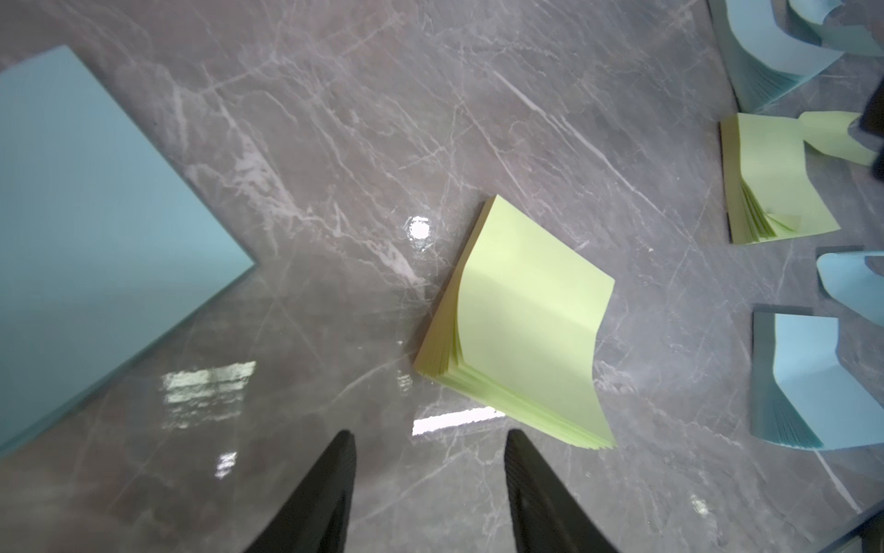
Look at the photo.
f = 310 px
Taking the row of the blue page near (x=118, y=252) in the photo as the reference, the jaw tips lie below it.
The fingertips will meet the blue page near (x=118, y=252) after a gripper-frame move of 9 centimeters to the left, 5 centimeters up and 2 centimeters forward.
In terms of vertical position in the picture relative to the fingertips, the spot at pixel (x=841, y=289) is further up.
